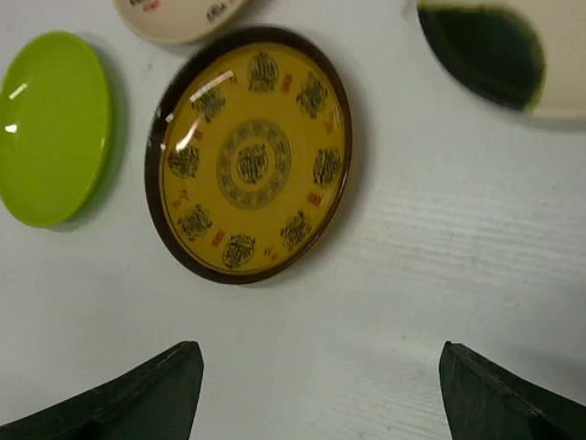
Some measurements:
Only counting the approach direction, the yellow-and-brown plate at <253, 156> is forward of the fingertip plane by 0.167 m.
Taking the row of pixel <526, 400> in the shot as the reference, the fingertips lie above it.
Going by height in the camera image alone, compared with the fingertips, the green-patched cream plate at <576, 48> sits higher.
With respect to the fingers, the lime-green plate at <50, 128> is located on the left.
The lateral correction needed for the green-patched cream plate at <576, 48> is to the right.
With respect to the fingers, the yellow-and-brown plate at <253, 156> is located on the left.
